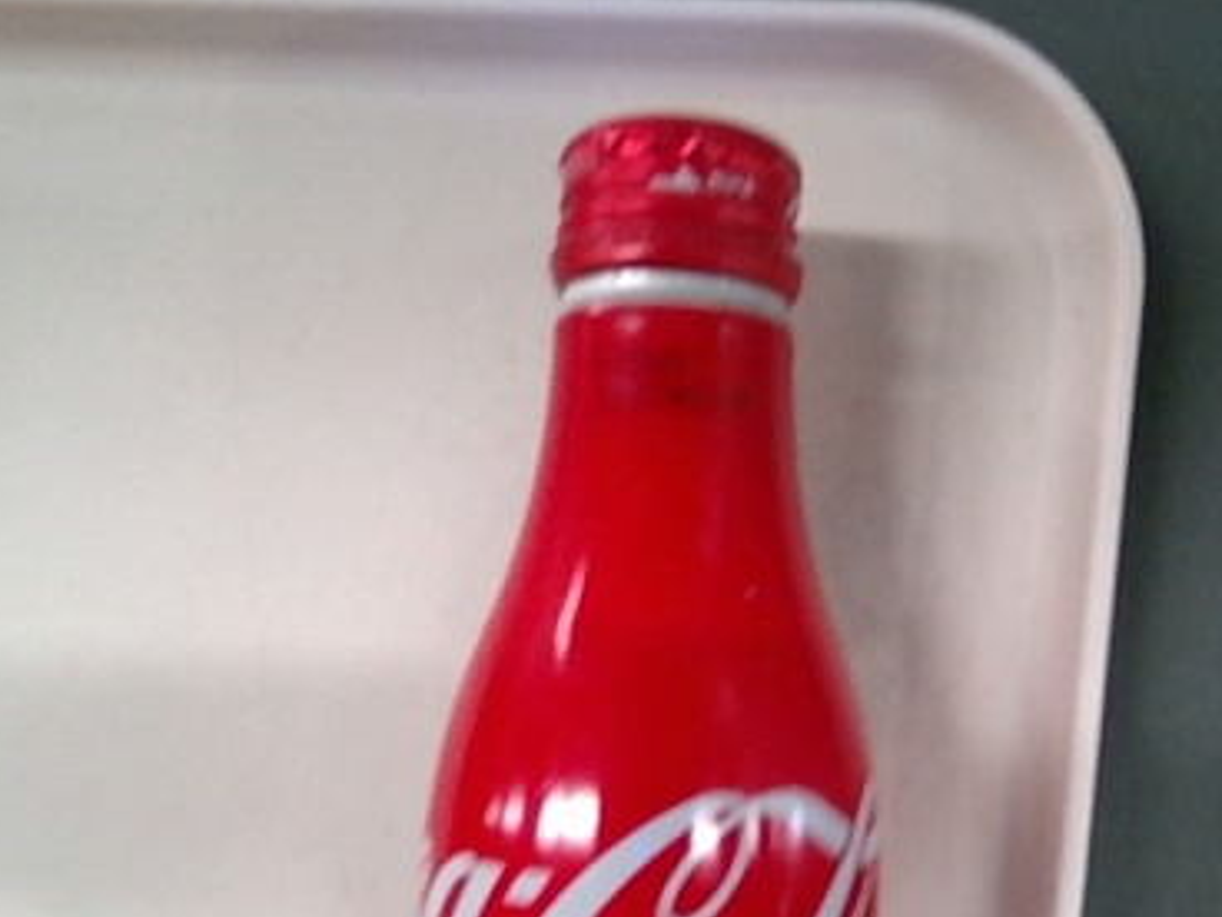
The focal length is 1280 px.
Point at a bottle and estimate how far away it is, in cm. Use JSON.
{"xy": [655, 838], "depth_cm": 12.9}
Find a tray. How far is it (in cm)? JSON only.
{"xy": [101, 367], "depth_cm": 19.0}
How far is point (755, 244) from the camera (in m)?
0.14
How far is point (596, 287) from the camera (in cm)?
14.0
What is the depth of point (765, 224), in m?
0.14
